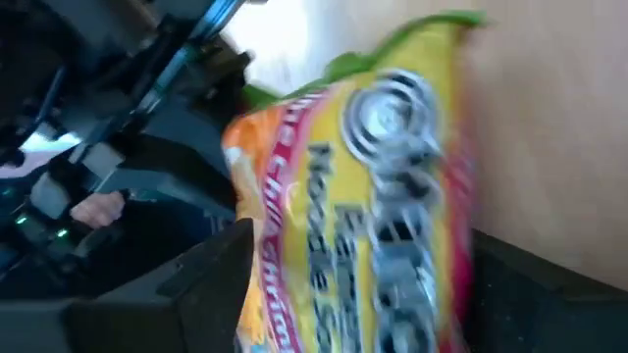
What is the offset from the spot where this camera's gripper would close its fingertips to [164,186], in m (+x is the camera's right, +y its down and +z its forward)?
(-0.074, -0.014, 0.027)

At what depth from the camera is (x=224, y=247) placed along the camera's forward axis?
0.077 m

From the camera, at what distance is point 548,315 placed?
61 millimetres

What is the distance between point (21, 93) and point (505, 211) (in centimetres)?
15.4

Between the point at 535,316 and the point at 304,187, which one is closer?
the point at 535,316

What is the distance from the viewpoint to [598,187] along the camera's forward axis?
0.231ft

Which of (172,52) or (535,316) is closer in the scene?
(535,316)

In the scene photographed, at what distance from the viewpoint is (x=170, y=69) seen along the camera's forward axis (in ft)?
0.377

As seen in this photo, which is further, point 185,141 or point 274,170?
point 185,141

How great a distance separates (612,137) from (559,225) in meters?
0.022

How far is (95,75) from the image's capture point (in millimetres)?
115

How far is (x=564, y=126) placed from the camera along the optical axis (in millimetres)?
75

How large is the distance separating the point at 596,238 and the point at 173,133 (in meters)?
0.143

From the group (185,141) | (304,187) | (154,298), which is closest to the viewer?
(154,298)

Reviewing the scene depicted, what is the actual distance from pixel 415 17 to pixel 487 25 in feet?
0.085

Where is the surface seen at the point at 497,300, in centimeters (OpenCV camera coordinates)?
(4.4, 2.9, 7.4)

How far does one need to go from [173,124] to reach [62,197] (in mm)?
69

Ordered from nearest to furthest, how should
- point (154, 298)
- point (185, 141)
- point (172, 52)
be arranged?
1. point (154, 298)
2. point (172, 52)
3. point (185, 141)

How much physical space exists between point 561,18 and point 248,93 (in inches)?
4.17

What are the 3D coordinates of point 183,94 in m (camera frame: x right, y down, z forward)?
(-0.051, -0.033, 0.125)

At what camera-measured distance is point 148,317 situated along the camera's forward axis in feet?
0.152

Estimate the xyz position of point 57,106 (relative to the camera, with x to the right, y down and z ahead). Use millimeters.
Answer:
(-96, -27, 118)

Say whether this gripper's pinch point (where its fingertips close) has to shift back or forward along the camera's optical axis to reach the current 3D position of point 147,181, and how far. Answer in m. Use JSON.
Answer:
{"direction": "forward", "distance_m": 0.027}

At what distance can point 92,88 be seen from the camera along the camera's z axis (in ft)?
0.385

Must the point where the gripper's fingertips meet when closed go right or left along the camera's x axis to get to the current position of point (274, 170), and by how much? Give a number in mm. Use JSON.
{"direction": "left", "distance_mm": 22}

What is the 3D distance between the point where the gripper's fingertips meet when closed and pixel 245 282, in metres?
0.037

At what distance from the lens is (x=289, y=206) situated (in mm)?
90
